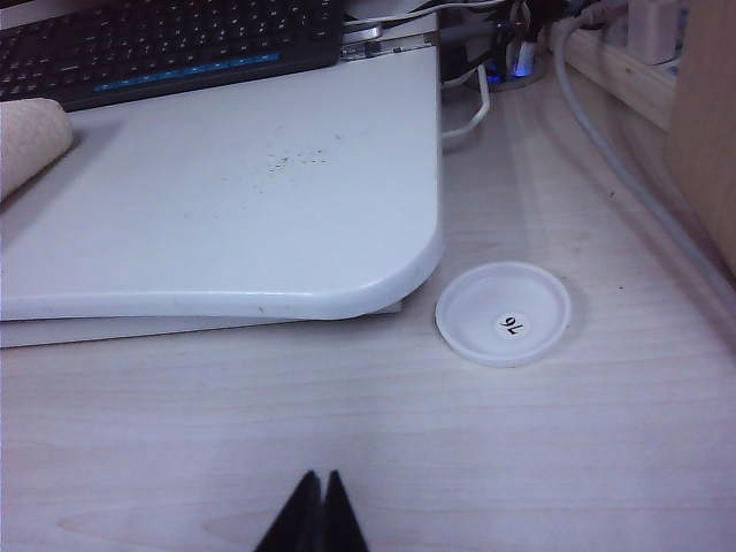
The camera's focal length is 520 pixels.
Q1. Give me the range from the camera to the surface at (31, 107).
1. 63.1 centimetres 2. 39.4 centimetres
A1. 2

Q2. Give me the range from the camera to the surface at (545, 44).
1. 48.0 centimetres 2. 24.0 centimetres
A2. 1

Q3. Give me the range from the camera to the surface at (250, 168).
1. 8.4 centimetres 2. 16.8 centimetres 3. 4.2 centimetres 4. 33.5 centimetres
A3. 4

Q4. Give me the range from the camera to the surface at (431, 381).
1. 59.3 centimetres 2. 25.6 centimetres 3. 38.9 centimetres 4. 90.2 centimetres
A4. 2

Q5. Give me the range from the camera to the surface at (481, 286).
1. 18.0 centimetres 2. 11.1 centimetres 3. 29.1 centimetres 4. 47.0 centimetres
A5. 3

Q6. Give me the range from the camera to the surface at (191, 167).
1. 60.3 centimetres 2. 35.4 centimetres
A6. 2

